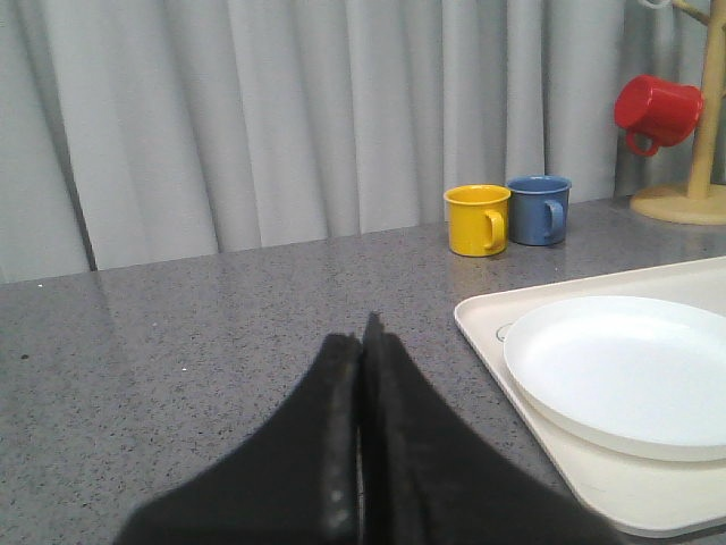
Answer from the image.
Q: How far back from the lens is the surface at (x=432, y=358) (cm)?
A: 46.3 cm
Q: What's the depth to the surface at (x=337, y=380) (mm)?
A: 96 mm
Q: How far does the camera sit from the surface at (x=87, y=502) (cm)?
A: 34.6 cm
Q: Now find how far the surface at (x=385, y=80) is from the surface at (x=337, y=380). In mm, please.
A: 666 mm
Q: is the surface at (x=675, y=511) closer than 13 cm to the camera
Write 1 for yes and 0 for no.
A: 0
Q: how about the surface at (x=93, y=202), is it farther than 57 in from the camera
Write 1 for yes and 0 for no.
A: 0
